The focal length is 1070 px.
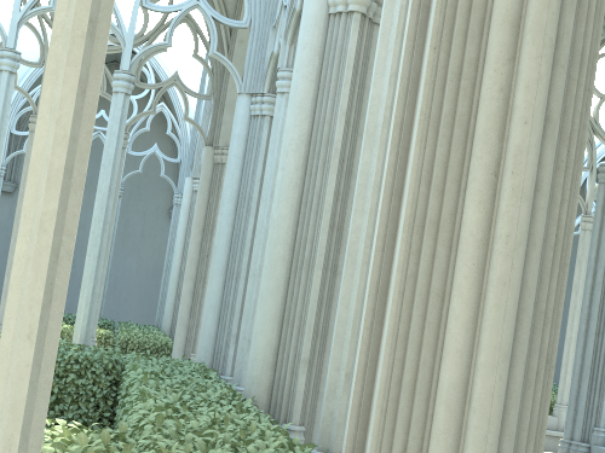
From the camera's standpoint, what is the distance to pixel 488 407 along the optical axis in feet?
12.7

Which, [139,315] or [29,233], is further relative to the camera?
[139,315]

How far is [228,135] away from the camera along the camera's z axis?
55.8 feet

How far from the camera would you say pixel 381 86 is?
642cm

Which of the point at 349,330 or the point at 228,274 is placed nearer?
the point at 349,330

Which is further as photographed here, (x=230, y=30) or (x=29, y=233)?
(x=230, y=30)

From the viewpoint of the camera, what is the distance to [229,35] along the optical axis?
1703 centimetres

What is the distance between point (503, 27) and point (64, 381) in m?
8.19

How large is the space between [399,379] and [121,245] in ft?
84.7

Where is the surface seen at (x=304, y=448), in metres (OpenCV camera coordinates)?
(0.01, 1.14, 5.44)

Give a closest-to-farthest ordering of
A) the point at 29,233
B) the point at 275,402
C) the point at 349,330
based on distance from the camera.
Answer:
the point at 29,233, the point at 349,330, the point at 275,402

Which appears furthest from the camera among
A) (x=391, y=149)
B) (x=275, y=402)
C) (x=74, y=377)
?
(x=74, y=377)

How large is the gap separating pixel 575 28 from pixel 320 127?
377 centimetres

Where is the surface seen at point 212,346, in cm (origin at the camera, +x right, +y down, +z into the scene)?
(-103, 138, 1230)

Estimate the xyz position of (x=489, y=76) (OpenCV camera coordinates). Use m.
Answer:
(0.71, -0.57, 4.06)

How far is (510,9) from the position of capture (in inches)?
160

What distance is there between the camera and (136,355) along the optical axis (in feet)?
35.3

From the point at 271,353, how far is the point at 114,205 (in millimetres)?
9575

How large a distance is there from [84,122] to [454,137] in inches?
54.4

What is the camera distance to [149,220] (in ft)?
96.8

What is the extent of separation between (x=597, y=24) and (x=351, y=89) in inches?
143

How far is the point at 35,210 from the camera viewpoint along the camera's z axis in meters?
3.88

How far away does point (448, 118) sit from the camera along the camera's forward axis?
4.13 m
